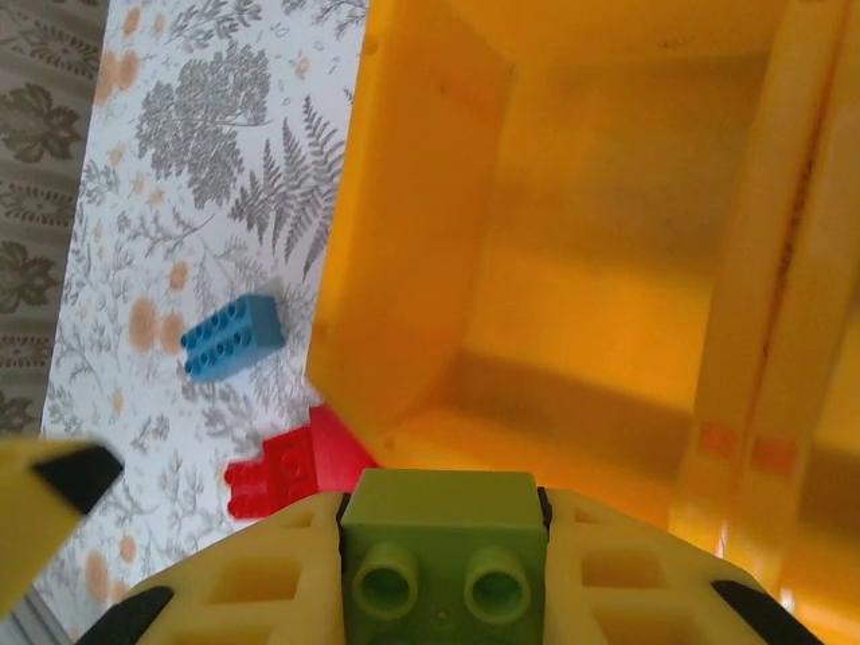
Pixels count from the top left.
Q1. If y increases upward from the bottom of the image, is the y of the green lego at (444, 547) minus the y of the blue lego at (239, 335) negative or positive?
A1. negative

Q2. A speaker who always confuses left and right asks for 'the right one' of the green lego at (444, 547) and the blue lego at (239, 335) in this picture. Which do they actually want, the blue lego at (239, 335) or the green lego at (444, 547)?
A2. the blue lego

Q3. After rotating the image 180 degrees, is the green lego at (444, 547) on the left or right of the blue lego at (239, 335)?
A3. left

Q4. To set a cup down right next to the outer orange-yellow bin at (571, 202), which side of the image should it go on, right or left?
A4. right

